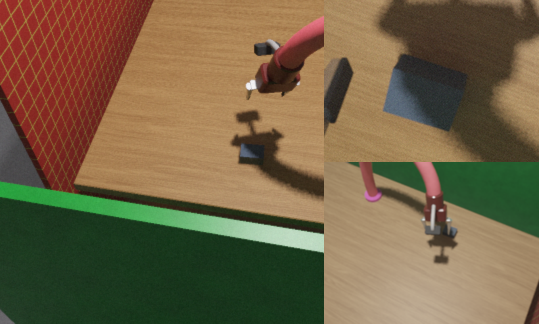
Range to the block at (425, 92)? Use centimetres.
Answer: 23.7 centimetres
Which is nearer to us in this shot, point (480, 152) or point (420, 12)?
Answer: point (420, 12)
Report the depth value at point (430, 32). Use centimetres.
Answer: 24.0 centimetres
